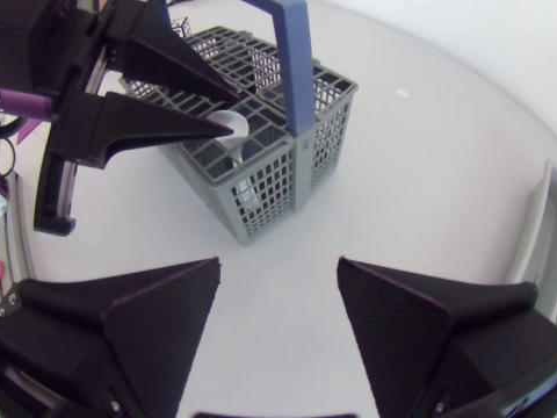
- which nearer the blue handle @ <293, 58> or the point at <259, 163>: The blue handle @ <293, 58>
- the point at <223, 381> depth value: 201 mm
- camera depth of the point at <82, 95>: 89 mm
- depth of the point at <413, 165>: 300 mm
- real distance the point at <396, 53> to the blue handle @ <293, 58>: 454 mm
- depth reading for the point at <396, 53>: 435 mm
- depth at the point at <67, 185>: 99 mm
